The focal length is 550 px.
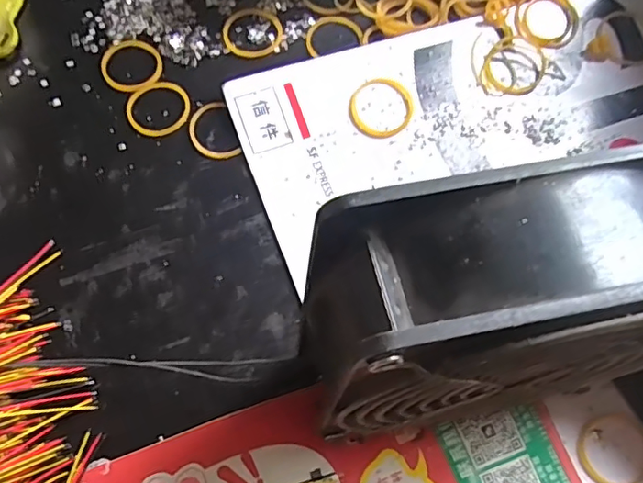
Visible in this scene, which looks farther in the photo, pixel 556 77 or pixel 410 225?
pixel 556 77

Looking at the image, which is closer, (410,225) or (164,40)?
(410,225)

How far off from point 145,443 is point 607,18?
1.041 feet

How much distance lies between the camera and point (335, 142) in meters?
0.276

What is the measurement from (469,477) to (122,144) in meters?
0.216

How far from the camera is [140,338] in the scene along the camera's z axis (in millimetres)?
228

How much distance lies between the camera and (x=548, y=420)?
229 mm

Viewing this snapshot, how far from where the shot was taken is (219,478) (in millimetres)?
201

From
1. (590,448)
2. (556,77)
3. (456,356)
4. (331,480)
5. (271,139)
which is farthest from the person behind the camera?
(556,77)

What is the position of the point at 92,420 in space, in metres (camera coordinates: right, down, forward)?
(-0.094, 0.073, 0.210)

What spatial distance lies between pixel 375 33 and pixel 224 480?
0.235 metres

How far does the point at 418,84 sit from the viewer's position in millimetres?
292

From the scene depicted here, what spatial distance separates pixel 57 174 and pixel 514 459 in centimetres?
24.0

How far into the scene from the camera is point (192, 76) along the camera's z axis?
0.936ft

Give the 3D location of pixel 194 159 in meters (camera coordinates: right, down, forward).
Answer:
(-0.062, -0.038, 0.267)

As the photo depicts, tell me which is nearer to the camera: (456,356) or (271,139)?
(456,356)

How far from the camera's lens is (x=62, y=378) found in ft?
0.699

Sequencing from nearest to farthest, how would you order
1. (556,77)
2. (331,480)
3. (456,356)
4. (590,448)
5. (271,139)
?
1. (456,356)
2. (331,480)
3. (590,448)
4. (271,139)
5. (556,77)

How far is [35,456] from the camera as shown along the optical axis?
0.656 feet

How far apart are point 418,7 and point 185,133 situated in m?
0.143

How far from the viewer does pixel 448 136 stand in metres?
0.283

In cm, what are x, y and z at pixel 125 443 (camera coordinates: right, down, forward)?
(-8.0, 8.2, 20.9)

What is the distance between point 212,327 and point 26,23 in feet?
0.617
